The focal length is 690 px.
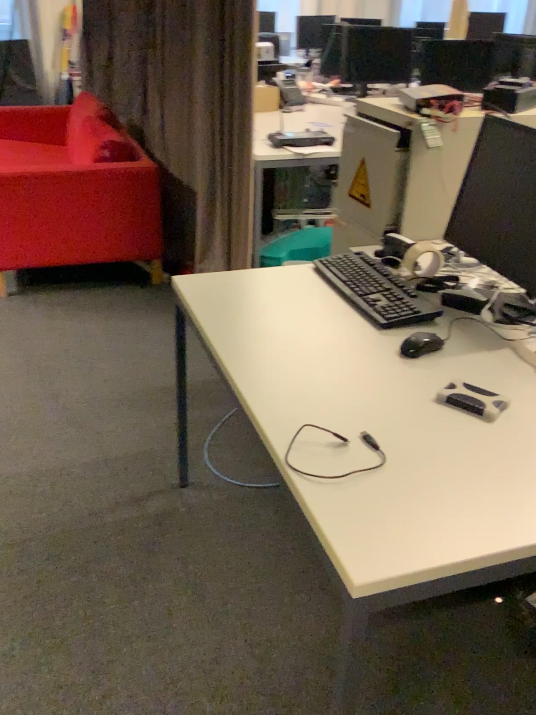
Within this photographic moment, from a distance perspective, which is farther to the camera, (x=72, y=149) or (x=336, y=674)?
(x=72, y=149)

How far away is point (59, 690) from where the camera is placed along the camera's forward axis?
5.18 ft

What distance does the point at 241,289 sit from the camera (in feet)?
6.08

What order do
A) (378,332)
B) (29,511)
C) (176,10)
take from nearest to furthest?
(378,332), (29,511), (176,10)

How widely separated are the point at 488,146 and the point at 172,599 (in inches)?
56.4

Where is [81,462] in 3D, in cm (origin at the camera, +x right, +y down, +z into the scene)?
(-64, 36, 235)

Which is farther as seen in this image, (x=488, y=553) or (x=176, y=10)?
(x=176, y=10)

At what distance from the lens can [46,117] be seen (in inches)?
155

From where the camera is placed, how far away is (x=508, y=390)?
4.65ft

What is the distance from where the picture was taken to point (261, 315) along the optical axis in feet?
5.62

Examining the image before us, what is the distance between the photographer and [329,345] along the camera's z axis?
159cm

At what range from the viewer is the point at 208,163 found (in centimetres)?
330

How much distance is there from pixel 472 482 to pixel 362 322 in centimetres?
63

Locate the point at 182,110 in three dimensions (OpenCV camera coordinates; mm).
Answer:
(-415, -1201, 3357)

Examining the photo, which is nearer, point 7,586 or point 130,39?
point 7,586

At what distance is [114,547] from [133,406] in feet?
2.50

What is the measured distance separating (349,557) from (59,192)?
2.92m

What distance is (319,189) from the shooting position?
416 cm

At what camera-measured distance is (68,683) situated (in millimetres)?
1593

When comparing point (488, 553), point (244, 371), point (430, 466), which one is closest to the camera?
point (488, 553)

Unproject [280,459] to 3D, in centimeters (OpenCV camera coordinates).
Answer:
(2, 18, 121)

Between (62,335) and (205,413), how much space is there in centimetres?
97

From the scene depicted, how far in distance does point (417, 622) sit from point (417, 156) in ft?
4.60
